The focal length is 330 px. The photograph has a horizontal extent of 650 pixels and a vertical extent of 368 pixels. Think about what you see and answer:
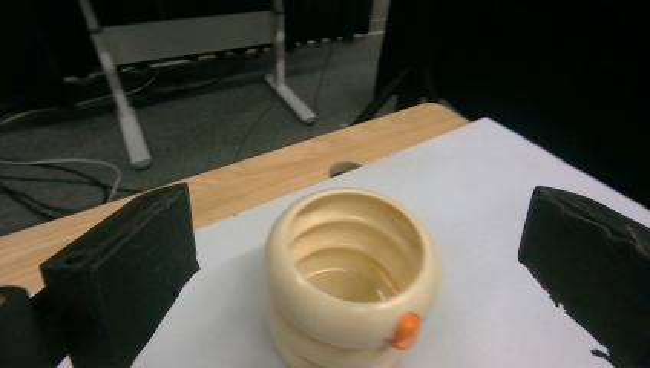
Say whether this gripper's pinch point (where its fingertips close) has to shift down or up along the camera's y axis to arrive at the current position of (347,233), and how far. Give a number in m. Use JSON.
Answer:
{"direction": "down", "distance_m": 0.027}

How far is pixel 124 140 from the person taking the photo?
54.23 inches

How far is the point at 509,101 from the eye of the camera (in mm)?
914

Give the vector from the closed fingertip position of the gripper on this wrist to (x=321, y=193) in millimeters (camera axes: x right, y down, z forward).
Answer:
(-12, -2, 100)

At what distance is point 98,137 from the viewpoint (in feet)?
4.72

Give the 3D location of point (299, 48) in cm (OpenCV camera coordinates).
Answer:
(-17.6, -94.5, 229.8)

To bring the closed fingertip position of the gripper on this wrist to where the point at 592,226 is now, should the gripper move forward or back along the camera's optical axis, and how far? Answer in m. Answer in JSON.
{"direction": "back", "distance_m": 0.046}

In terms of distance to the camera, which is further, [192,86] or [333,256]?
[192,86]

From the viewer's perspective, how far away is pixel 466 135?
0.46 m

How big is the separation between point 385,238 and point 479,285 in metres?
0.12

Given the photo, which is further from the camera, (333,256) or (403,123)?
(403,123)

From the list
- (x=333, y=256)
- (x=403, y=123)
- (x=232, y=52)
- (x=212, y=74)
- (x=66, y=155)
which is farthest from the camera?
(x=232, y=52)

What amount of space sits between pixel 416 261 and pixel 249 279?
0.472 ft

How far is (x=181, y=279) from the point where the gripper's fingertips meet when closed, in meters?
0.06

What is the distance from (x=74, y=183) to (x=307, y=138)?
93.0 centimetres

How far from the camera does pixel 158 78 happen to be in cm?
180.0

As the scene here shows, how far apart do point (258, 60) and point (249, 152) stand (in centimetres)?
92.9

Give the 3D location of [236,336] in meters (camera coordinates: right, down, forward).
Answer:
(-0.064, 0.110, 0.240)

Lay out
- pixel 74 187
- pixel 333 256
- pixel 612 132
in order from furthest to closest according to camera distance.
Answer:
pixel 74 187
pixel 612 132
pixel 333 256

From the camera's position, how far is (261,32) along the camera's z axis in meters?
1.63

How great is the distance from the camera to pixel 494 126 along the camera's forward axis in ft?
1.59

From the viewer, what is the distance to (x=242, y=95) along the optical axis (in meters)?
1.77

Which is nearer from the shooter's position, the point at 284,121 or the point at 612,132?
the point at 612,132

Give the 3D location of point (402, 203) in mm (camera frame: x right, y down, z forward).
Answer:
(82, 19, 355)

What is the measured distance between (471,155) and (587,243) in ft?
1.27

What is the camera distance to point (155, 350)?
0.23 metres

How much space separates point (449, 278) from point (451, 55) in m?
1.02
